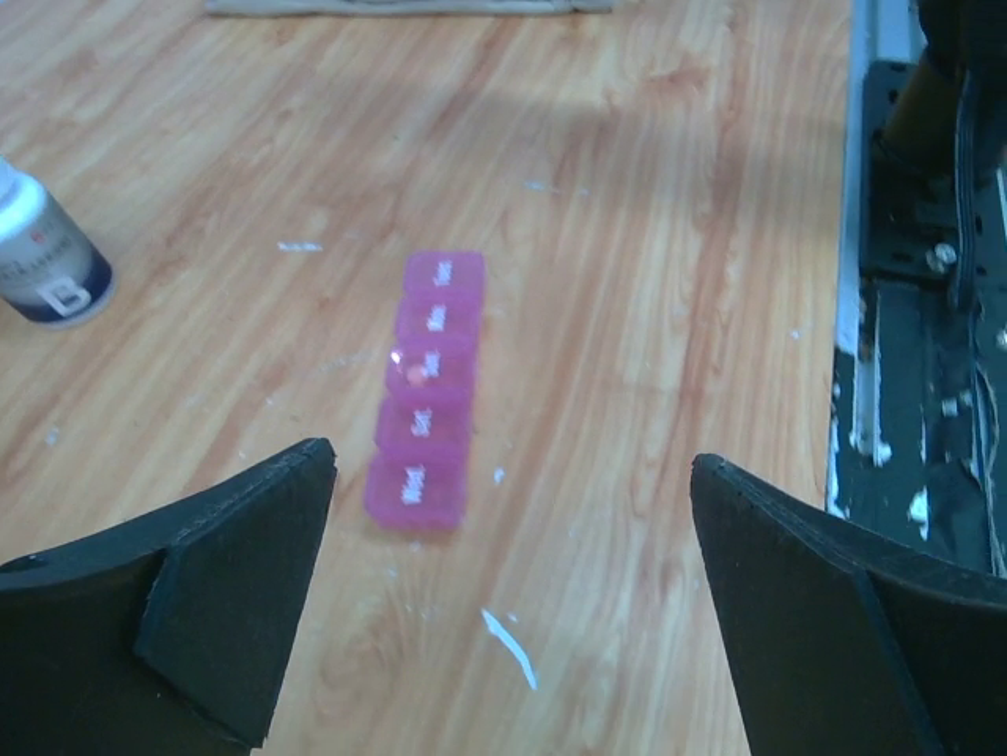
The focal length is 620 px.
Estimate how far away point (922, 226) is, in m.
0.334
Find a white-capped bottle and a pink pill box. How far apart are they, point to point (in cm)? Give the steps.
White-capped bottle: pixel (57, 279), depth: about 30.8 cm
Pink pill box: pixel (414, 495), depth: about 24.3 cm
Difference across the image: about 21.5 cm
Depth difference = 30.8 - 24.3 = 6.5 cm
Total distance = sqrt(difference across the image^2 + depth difference^2) = sqrt(21.5^2 + 6.5^2) = 22.5 cm
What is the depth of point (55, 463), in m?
0.285
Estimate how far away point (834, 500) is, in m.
0.259
